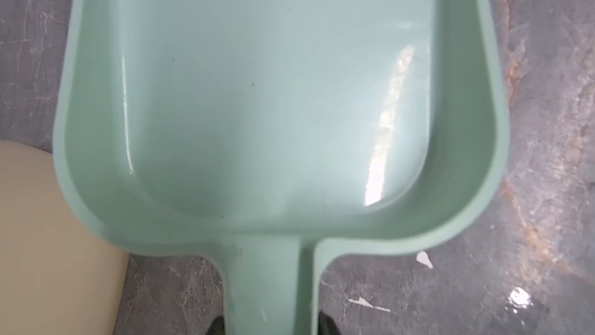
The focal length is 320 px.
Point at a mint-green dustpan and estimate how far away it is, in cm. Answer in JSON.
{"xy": [280, 59], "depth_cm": 11.9}
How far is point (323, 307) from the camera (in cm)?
21.3
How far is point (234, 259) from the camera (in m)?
0.085
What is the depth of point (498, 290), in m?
0.180
